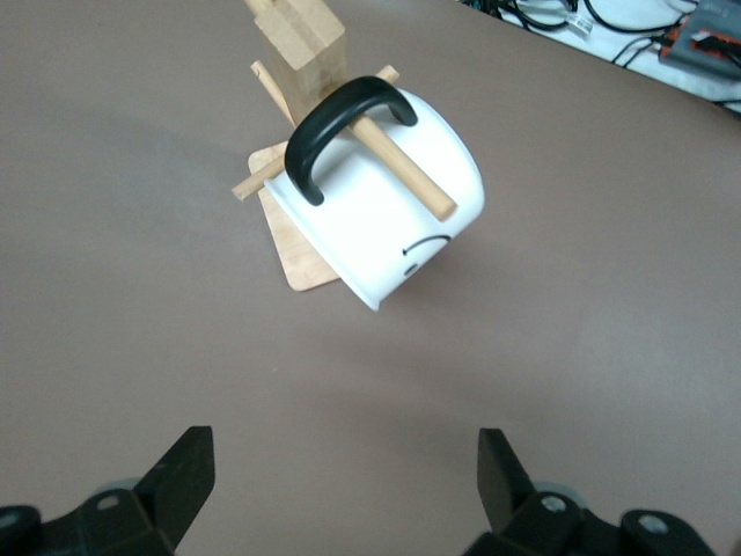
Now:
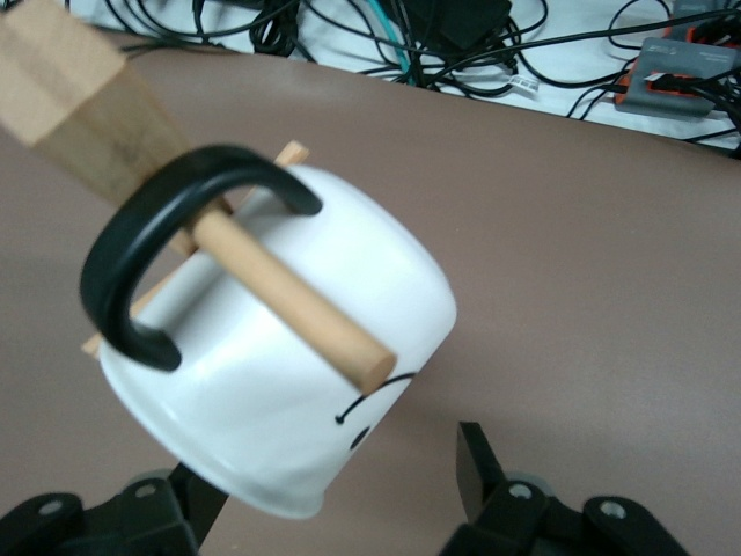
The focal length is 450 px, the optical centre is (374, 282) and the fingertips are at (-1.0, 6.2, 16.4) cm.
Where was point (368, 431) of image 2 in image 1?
[415, 267]
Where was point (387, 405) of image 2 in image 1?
[429, 254]
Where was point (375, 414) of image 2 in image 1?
[422, 255]
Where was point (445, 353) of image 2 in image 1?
[460, 254]
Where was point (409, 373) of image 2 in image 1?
[445, 236]
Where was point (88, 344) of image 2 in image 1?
[239, 186]
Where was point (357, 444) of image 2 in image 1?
[408, 273]
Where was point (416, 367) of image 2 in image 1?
[450, 234]
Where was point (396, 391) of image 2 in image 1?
[437, 245]
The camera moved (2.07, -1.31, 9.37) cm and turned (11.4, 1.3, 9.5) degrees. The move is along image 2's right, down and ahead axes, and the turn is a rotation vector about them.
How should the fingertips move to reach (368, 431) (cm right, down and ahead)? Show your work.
In image 1: (415, 267)
Lens distortion: small
With the camera's turn undone = (415, 267) rotated by (-11.4, -1.3, -9.5) degrees = (410, 351)
Shift in y = 351 - 431 = -80 px
Pixels from centre = 351 - 282 = 69 px
Depth = (focal length * move down - pixels from centre * move ahead) / shift = (450 * (-1.31) - 69 * 9.37) / (-80) = (-589.5 - 646.53) / (-80) = -1236.03 / (-80) = 15.5 cm
Right of the camera = (x - centre x) * depth / focal length = (368 - 374) * 15.5 / 450 = -0.2 cm
Down from the camera = (y - centre y) * depth / focal length = (431 - 282) * 15.5 / 450 = 5.1 cm
From the fingertips = (right, down, depth) - fingertips = (-0.2, 5.1, 15.5) - (-1.0, 6.2, 16.4) = (0.8, -1.1, -0.9) cm
Is that point where the fingertips would close? maybe
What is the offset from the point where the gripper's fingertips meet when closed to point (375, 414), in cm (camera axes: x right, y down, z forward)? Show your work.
In image 1: (422, 255)
Lens distortion: small
With the camera's turn undone = (422, 255) rotated by (-11.4, -1.3, -9.5) degrees = (414, 338)
Shift in y = 338 - 414 = -76 px
Pixels from centre = 338 - 282 = 56 px
Depth = (focal length * move down - pixels from centre * move ahead) / shift = (450 * (-1.31) - 56 * 9.37) / (-76) = (-589.5 - 524.72) / (-76) = -1114.22 / (-76) = 14.7 cm
Right of the camera = (x - centre x) * depth / focal length = (375 - 374) * 14.7 / 450 = 0.0 cm
Down from the camera = (y - centre y) * depth / focal length = (414 - 282) * 14.7 / 450 = 4.3 cm
From the fingertips = (right, down, depth) - fingertips = (0.0, 4.3, 14.7) - (-1.0, 6.2, 16.4) = (1.0, -1.9, -1.7) cm
Is that point where the fingertips would close? no
